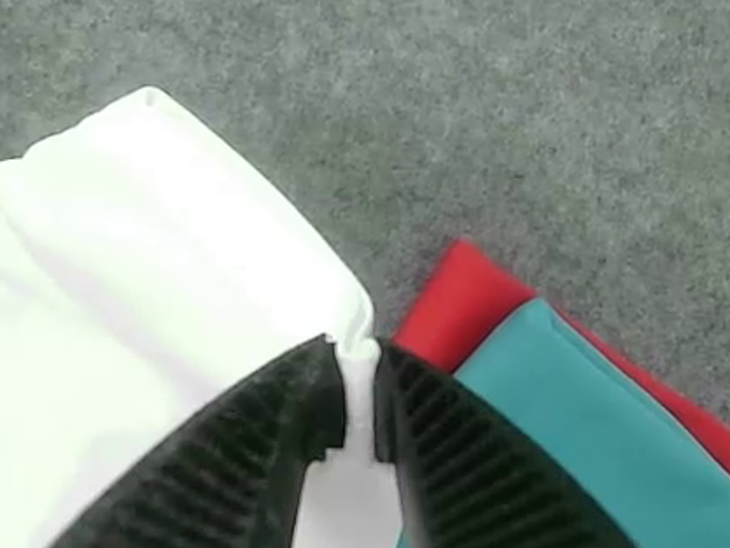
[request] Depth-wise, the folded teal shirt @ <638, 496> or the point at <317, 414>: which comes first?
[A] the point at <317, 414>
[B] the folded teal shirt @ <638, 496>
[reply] [A]
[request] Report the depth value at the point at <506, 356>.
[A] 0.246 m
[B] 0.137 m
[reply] [A]
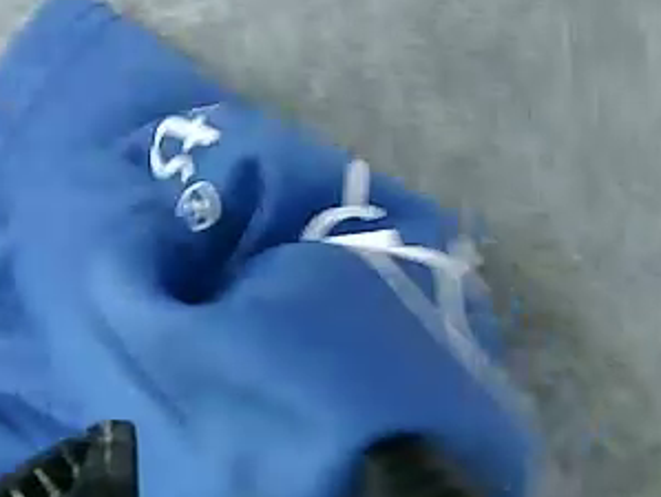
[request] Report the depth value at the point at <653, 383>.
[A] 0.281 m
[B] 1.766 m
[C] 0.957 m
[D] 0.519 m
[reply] [A]
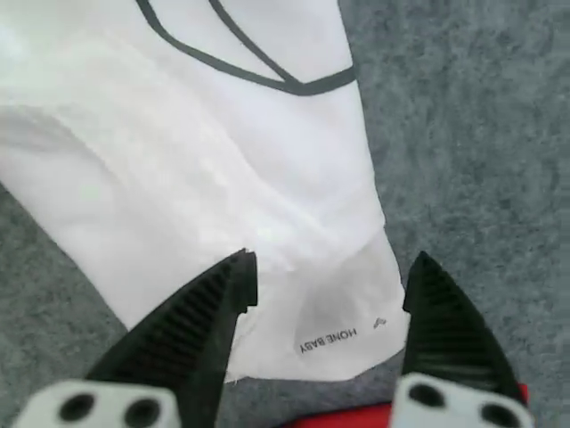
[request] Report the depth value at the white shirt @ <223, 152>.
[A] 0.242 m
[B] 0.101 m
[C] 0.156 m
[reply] [C]
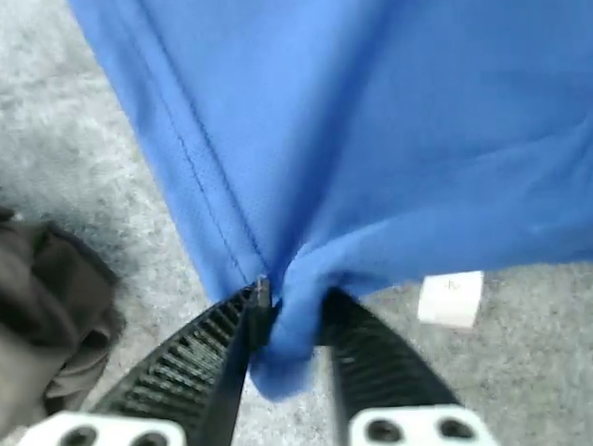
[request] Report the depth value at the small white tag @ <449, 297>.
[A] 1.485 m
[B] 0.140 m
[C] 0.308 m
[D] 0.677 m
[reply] [B]
